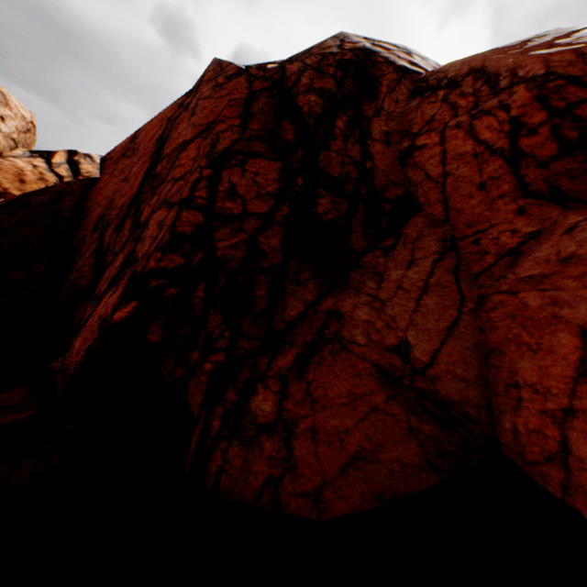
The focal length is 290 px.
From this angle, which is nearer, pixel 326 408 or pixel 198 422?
pixel 326 408

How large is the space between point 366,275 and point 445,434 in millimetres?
2882

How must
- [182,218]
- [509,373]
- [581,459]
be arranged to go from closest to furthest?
[581,459] → [509,373] → [182,218]

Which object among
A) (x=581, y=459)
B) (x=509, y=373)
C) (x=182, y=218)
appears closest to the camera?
(x=581, y=459)

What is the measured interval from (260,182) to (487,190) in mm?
4395

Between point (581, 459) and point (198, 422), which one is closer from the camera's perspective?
point (581, 459)

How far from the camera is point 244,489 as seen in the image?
366 cm

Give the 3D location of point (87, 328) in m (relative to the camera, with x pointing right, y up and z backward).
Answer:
(-3.78, -0.65, -5.38)

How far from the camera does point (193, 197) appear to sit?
18.4 ft

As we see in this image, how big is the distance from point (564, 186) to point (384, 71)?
5486mm

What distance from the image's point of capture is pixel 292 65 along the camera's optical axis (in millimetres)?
7695

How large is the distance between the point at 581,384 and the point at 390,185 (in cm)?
510

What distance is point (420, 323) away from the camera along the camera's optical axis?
491 centimetres

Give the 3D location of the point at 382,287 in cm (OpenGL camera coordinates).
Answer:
(165, 11, -541)

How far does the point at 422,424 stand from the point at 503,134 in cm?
525

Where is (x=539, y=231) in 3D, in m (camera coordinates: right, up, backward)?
(3.82, 0.96, -4.55)

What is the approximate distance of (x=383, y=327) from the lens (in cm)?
497

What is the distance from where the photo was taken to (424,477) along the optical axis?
3.52 meters

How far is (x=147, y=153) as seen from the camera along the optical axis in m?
9.20

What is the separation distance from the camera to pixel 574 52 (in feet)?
16.6

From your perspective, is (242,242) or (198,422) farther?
(242,242)

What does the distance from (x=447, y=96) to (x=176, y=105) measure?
345 inches

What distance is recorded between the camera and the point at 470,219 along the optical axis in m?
5.66
